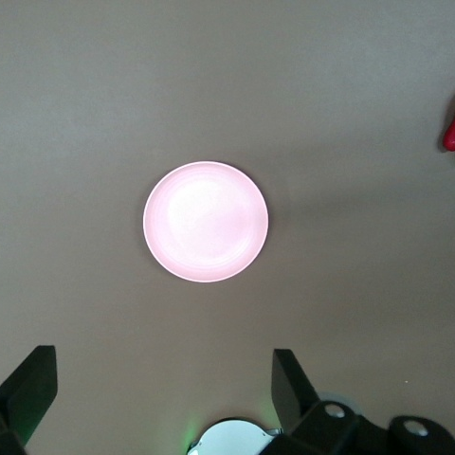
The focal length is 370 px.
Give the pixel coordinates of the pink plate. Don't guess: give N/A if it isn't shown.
(206, 222)

